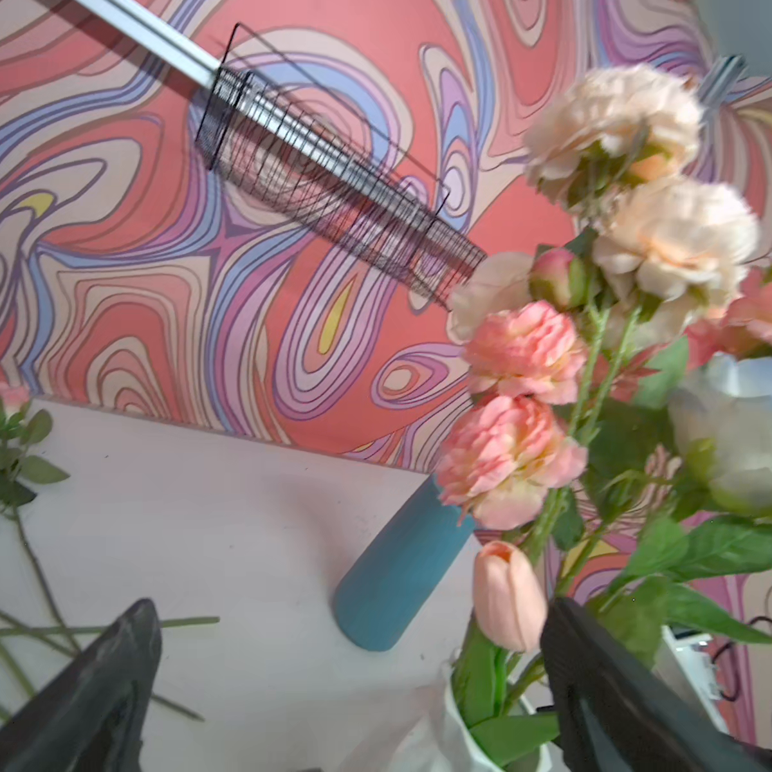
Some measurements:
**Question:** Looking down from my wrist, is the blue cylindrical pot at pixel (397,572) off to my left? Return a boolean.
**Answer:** False

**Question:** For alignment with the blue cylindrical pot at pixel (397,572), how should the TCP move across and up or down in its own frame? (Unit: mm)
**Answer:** 55 mm to the right; 325 mm down.

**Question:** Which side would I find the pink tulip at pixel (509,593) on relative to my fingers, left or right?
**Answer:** Right.

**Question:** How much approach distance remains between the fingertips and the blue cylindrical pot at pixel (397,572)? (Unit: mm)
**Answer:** ~291 mm.

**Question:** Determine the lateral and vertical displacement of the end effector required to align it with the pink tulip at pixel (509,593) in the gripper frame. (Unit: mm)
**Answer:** 71 mm to the right; 79 mm down.

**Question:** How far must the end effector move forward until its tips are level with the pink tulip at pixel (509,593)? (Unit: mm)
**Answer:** ~69 mm.

